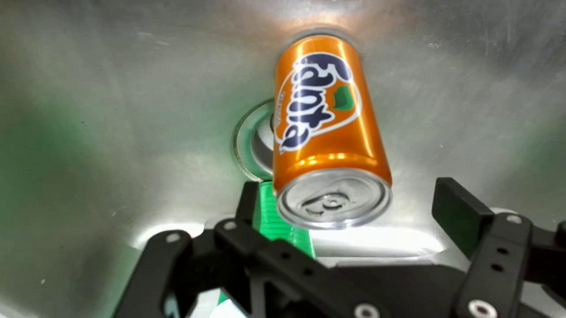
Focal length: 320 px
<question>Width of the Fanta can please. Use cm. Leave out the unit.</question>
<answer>5.2</answer>
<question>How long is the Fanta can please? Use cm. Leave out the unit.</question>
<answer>11.4</answer>
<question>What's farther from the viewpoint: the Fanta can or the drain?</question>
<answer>drain</answer>
